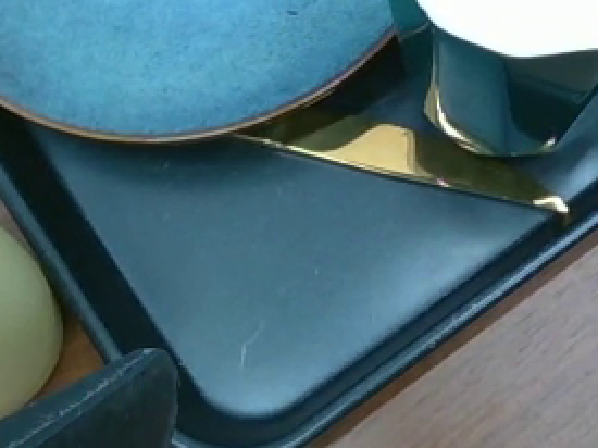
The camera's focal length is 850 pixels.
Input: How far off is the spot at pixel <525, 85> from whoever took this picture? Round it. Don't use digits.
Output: Nine inches
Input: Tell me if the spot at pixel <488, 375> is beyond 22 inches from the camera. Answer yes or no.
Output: No
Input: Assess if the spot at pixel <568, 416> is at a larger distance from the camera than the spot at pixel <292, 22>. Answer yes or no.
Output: No
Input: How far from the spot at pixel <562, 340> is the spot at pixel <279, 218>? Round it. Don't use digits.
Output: Four inches
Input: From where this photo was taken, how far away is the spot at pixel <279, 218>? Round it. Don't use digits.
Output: Twelve inches
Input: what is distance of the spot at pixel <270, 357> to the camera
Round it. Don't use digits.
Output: Twelve inches
